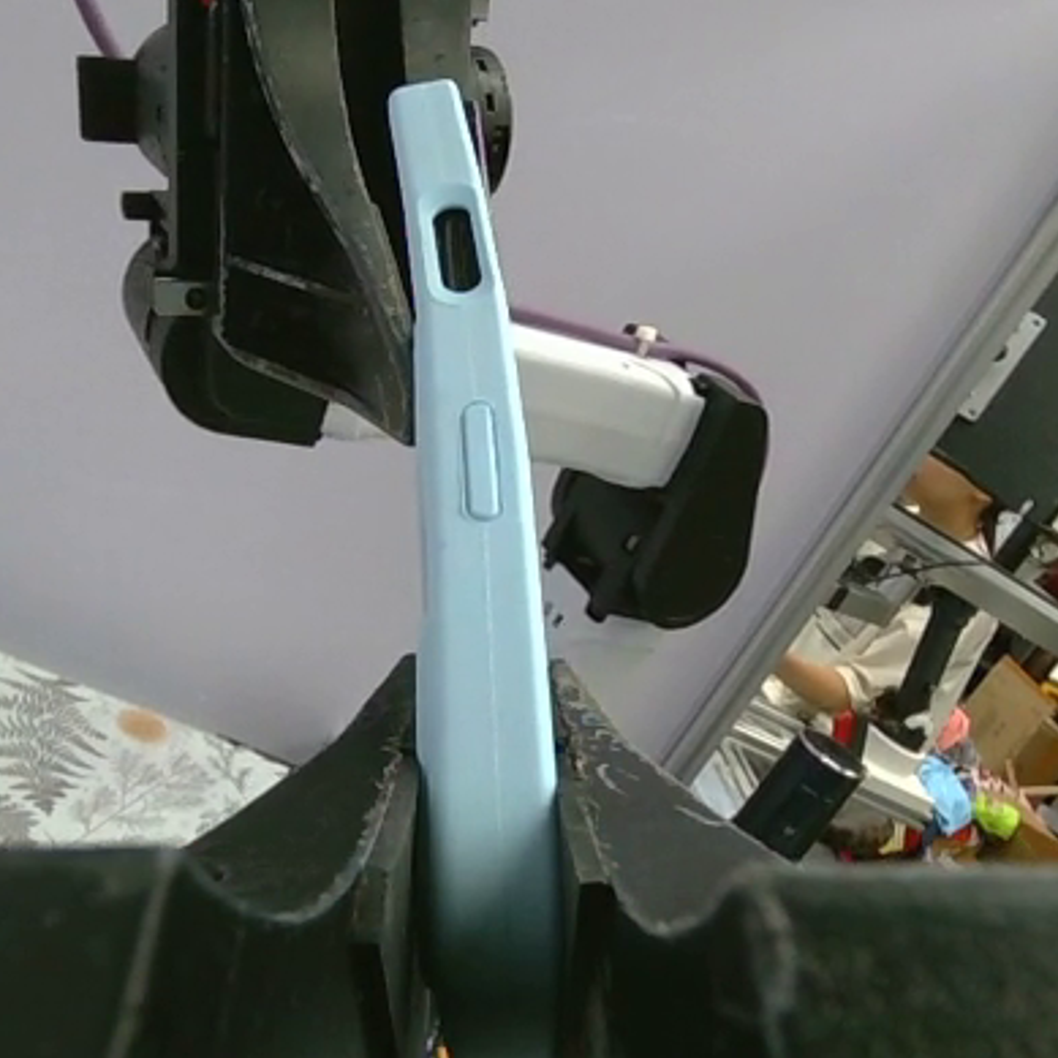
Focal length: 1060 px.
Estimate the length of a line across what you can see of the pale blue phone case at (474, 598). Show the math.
Physical span ≈ 1.2 cm
Edges: (426, 601), (540, 595)
Span in the image = sqrt((540 - 426)^2 + (601 - 595)^2) = 114 px
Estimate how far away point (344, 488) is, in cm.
86.8
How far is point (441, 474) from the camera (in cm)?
11.8
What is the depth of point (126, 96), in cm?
34.0
